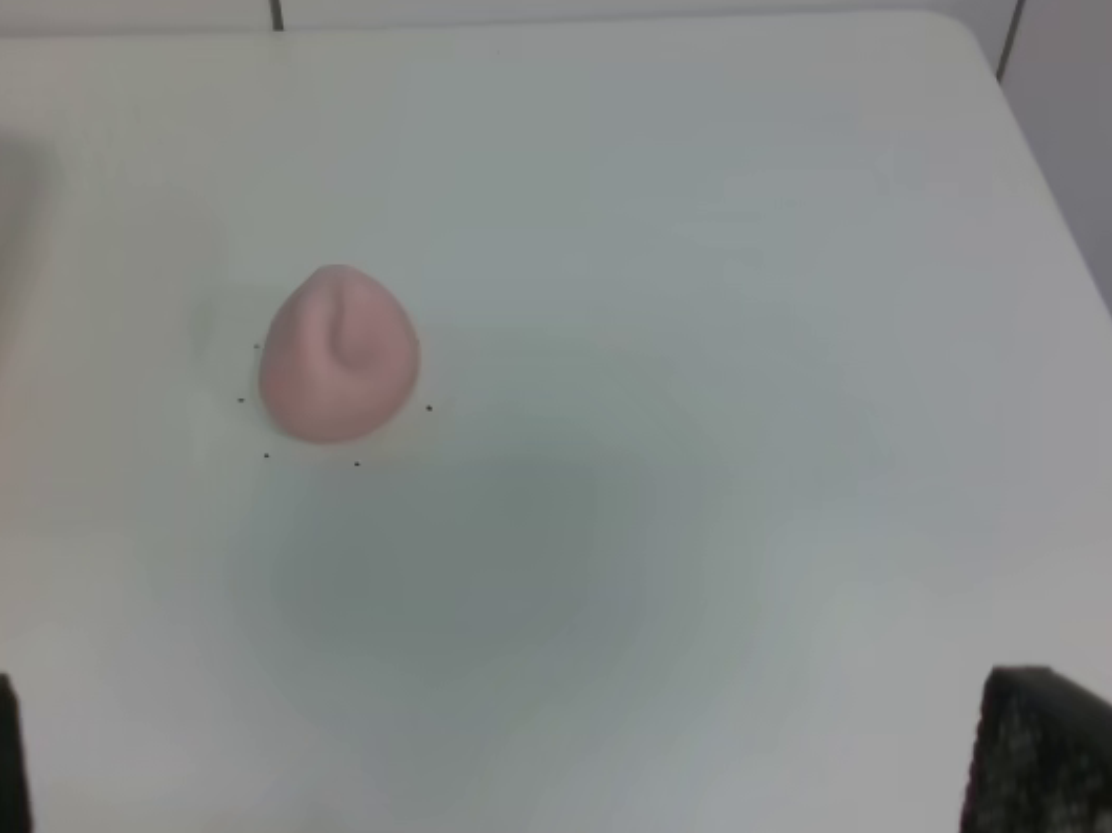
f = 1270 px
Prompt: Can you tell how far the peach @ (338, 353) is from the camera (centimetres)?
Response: Looks like 47.9 centimetres.

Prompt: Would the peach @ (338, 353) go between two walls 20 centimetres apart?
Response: yes

